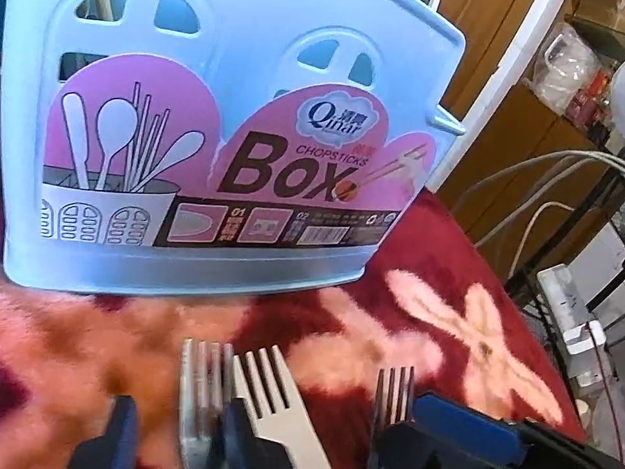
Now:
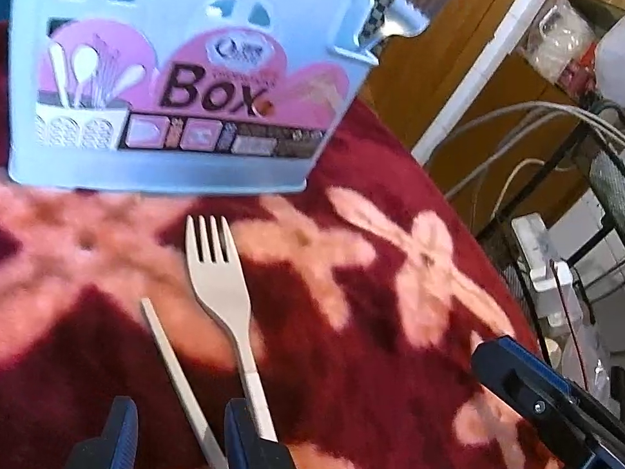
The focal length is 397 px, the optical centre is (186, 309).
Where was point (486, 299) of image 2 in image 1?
[537, 383]
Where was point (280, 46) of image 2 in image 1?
[386, 114]
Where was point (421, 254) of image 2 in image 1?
[479, 344]
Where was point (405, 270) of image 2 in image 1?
[470, 371]
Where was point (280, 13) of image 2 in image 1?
[386, 67]
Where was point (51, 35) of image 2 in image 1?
[65, 78]
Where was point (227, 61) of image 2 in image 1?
[319, 132]
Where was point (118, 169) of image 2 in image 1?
[153, 270]
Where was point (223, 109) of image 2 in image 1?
[298, 194]
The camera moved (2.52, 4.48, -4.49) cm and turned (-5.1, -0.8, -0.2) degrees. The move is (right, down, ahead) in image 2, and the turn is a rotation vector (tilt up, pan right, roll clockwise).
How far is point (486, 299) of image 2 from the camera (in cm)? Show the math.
Same point in image 1: (537, 383)
Lens distortion: too large to triangulate
Depth by eye ≈ 24.7 cm
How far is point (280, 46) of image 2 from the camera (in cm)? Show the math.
Same point in image 1: (386, 114)
Lens distortion: too large to triangulate
Depth by eye ≈ 15.1 cm
